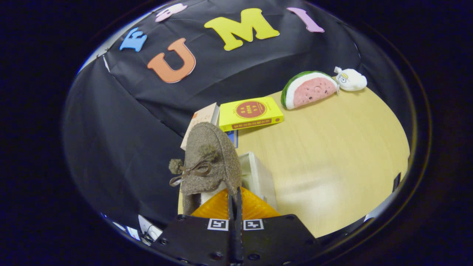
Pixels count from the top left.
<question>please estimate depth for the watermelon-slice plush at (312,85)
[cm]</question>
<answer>38.4 centimeters</answer>
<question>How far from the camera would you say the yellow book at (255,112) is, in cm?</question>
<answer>48.2 centimeters</answer>
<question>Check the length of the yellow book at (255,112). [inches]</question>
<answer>10.2 inches</answer>
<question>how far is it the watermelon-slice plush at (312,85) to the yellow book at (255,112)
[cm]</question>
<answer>28.8 centimeters</answer>
